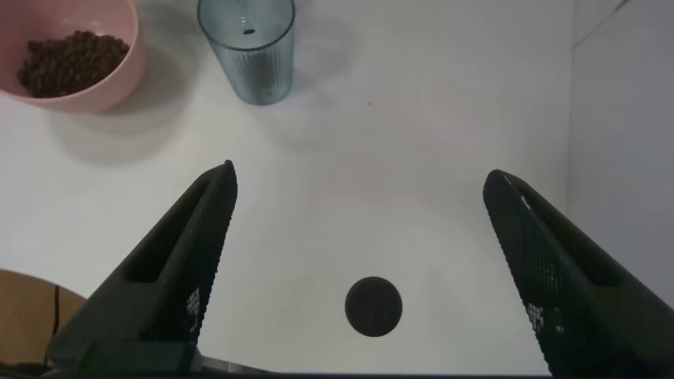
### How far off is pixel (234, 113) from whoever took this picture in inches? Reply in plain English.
In this image, the depth of pixel (234, 113) is roughly 15.4 inches.

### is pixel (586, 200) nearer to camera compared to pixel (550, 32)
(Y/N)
Y

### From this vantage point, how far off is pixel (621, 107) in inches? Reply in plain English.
Along the camera's viewing axis, pixel (621, 107) is 13.9 inches out.

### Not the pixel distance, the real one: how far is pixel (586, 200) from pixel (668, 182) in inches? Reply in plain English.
Pixel (586, 200) and pixel (668, 182) sit about 3.3 inches from each other.

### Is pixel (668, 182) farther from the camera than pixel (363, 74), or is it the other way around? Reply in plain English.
Looking at pixel (668, 182) and pixel (363, 74), the one further back is pixel (363, 74).

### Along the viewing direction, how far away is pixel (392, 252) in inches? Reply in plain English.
The camera's distance to pixel (392, 252) comes out to 14.5 inches.

